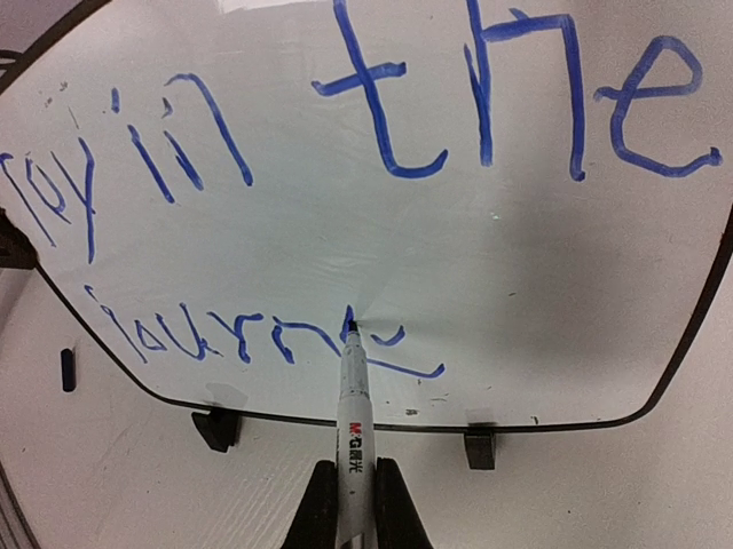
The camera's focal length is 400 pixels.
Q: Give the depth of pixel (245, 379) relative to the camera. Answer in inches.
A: Somewhere near 7.6 inches.
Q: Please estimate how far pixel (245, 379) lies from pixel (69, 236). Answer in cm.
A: ~11.4 centimeters
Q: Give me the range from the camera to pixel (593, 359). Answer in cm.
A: Maybe 13.2 centimeters.
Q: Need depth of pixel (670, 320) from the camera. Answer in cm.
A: I'd say 11.1 centimeters.
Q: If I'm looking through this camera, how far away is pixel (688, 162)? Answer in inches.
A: I'd say 3.0 inches.
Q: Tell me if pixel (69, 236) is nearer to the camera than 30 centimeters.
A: Yes.
